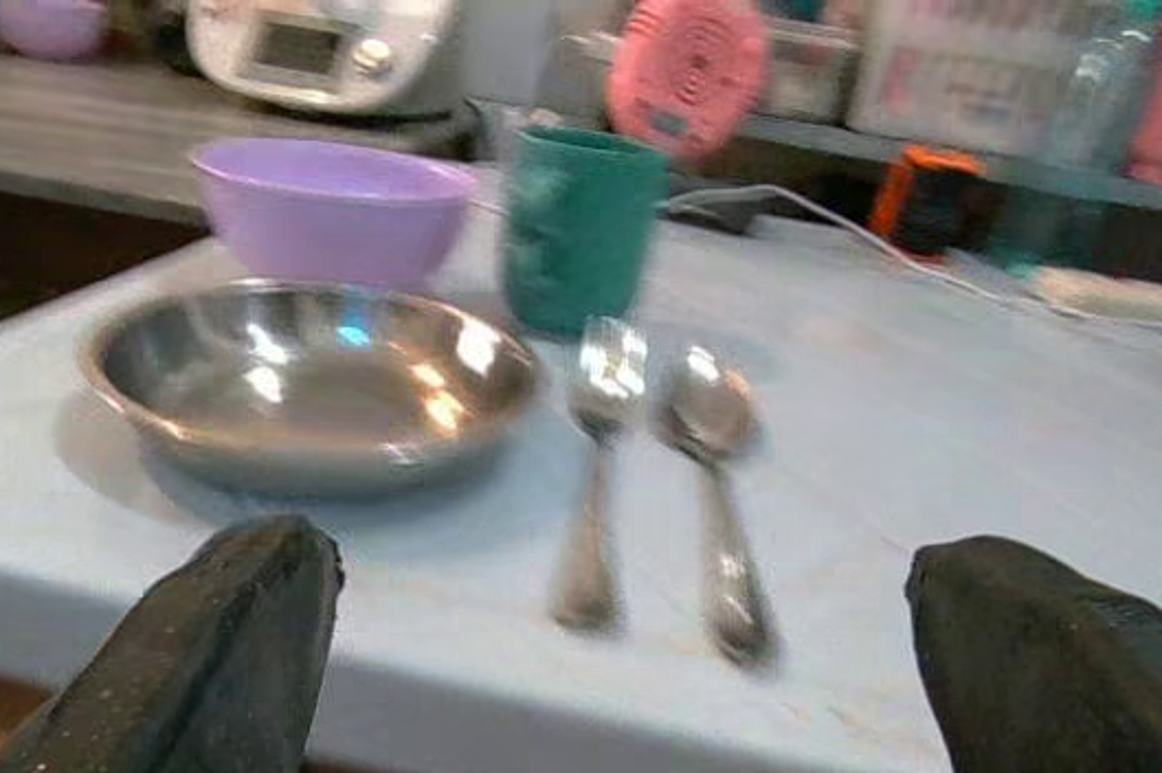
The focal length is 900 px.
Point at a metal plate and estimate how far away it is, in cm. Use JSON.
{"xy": [315, 376], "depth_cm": 35.8}
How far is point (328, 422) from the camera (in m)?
0.333
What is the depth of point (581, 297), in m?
0.434
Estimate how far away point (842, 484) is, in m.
0.356
